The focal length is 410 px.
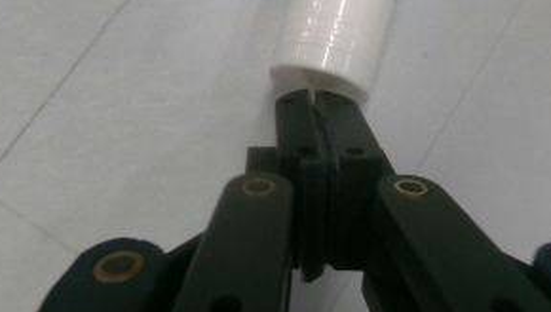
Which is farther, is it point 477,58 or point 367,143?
point 477,58

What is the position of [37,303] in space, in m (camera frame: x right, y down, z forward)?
(-0.059, 0.037, 0.102)

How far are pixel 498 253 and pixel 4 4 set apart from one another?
0.417 ft

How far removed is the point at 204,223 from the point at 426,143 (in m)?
0.066

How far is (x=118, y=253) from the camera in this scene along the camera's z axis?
65 mm

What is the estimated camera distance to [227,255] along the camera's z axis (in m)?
0.061

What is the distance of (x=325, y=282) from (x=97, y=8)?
95 mm

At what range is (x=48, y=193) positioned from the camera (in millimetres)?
105

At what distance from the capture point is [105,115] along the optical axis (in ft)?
0.357

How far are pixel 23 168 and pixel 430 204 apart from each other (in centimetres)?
9.7

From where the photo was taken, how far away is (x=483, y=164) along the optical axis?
0.118 metres

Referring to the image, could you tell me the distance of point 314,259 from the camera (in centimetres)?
8.4

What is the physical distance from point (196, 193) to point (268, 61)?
41mm

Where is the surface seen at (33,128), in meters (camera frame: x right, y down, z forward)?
(-0.062, -0.007, 0.107)

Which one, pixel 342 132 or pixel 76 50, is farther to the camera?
pixel 76 50

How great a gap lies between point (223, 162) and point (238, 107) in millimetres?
16

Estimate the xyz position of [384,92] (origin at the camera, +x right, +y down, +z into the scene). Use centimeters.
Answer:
(3.1, -1.8, 11.7)

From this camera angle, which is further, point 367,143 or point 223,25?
point 223,25

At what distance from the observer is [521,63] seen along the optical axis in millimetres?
123

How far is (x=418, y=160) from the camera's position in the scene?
0.116 m

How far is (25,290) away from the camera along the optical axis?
4.03 inches
